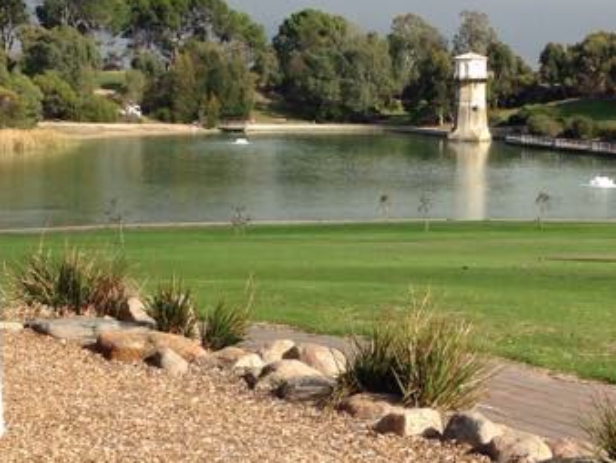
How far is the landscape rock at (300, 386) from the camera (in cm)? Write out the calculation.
Edges: (275, 387), (334, 388)
Real span ≈ 35.5 cm
Apparent span = √((334 − 275)² + (388 − 387)²) = 59 px
Focal length ≈ 1330 px
Distance from the camera = focal length × real span / apparent span = 1330 × 35.5 / 59 = 800.3 cm
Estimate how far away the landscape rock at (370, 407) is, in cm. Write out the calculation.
Edges: (340, 401), (390, 413)
Real span ≈ 28.8 cm
Apparent span = √((390 − 340)² + (413 − 401)²) = 51 px
Distance from the camera = focal length × real span / apparent span = 1330 × 28.8 / 51 = 751.1 cm
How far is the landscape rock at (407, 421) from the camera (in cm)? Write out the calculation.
Edges: (372, 425), (444, 425)
Real span ≈ 37.7 cm
Apparent span = 444 − 372 = 72 px
Distance from the camera = focal length × real span / apparent span = 1330 × 37.7 / 72 = 696.4 cm
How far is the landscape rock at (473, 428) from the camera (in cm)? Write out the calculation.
Edges: (447, 416), (504, 433)
Real span ≈ 30.3 cm
Apparent span = √((504 − 447)² + (433 − 416)²) = 59 px
Distance from the camera = focal length × real span / apparent span = 1330 × 30.3 / 59 = 683.0 cm
